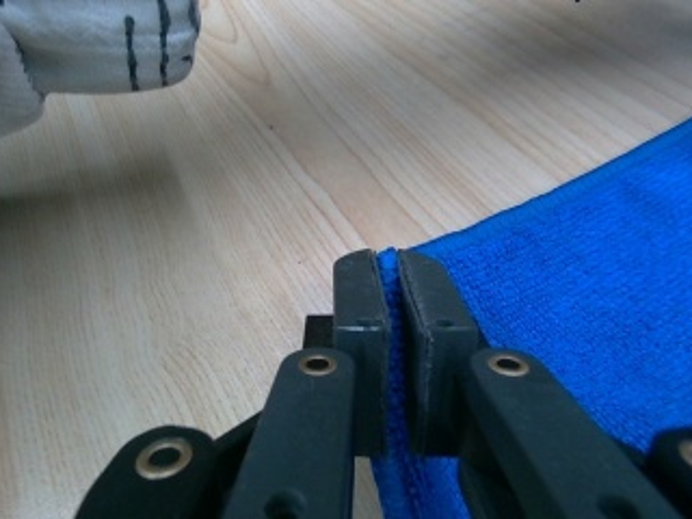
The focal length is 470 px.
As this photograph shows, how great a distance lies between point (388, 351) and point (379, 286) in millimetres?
16

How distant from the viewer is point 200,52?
0.709 feet

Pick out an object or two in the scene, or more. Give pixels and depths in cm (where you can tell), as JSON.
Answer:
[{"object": "blue cloth", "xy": [641, 249], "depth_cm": 12.2}, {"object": "sleeve", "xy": [48, 42]}]

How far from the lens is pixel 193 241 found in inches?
5.99

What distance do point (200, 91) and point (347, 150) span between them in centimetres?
7.5

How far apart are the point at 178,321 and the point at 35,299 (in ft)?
0.158

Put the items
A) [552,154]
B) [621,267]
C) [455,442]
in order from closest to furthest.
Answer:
[455,442], [621,267], [552,154]

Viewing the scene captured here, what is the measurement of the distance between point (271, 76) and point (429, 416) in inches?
6.67

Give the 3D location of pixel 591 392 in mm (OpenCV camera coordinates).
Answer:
(50, 27, 96)

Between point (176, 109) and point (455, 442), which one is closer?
point (455, 442)

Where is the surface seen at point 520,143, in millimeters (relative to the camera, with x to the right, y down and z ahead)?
(62, -41, 168)

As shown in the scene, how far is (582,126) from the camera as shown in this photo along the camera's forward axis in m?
0.170

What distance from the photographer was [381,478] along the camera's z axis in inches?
3.36

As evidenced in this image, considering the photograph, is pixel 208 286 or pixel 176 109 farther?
pixel 176 109

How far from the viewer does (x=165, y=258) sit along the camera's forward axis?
5.87 inches

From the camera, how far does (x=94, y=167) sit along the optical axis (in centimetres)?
17.6

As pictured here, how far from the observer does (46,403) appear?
124mm

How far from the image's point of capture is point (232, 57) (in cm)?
21.2
